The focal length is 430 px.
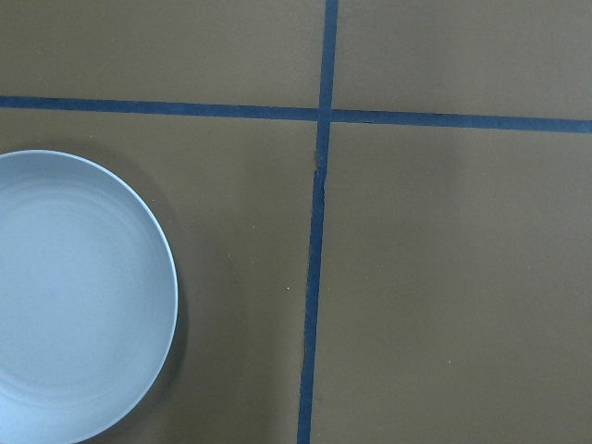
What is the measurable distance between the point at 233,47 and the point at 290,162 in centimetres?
10.6

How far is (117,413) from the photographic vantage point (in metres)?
0.33

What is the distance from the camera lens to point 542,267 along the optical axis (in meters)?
0.33

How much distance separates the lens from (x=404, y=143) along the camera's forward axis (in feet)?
1.12

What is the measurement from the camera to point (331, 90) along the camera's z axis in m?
0.35

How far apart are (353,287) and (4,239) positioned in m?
0.29

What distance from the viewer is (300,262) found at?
345 mm

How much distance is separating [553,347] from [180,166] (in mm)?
329

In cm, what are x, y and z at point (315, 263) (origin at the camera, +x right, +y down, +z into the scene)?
(1.5, 3.4, 34.4)

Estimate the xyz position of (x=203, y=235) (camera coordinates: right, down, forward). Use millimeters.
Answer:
(-76, 12, 350)

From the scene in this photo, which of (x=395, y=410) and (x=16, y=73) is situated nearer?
(x=395, y=410)

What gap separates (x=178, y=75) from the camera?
354 millimetres

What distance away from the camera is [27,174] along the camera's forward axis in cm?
34.3

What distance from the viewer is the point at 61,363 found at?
1.140ft

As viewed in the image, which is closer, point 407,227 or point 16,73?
point 407,227

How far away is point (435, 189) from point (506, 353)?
0.14 metres

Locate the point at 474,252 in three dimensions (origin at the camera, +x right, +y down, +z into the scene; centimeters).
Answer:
(13.9, 2.6, 33.7)

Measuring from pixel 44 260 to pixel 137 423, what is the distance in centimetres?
15.4

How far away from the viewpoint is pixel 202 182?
351mm

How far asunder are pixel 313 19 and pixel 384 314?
0.24 m
